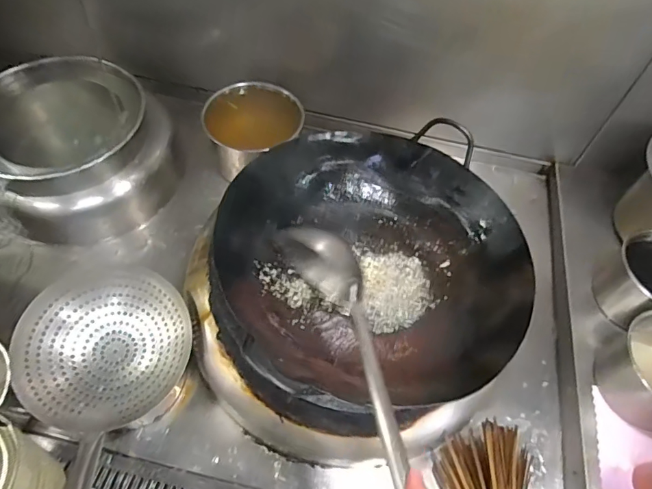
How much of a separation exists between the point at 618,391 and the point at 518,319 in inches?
9.89

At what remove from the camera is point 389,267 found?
2.408 ft

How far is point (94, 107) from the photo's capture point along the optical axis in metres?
0.86

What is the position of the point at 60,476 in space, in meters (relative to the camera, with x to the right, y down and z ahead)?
(-0.316, 0.276, 0.552)

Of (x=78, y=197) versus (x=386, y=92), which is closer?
(x=78, y=197)

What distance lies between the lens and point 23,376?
0.64 m

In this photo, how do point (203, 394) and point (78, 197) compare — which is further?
point (78, 197)

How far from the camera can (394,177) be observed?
2.547 feet

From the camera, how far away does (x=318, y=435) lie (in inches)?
27.87

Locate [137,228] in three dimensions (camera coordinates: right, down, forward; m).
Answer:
(-0.379, -0.032, 0.931)

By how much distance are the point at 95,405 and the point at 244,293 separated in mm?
278

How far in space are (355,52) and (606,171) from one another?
1.970 ft

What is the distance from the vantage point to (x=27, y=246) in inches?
33.63

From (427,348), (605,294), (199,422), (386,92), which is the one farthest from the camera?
(386,92)

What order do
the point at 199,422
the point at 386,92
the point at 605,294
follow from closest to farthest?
the point at 199,422, the point at 605,294, the point at 386,92

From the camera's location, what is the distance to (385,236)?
0.76 meters

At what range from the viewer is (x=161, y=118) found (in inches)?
34.53

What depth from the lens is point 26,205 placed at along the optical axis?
82.1cm

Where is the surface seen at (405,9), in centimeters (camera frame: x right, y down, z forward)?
(16.5, -48.7, 95.4)

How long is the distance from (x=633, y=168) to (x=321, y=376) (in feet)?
2.66

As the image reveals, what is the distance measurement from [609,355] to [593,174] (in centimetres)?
42.8

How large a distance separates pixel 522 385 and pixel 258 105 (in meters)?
0.70

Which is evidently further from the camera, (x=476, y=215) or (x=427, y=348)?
(x=476, y=215)
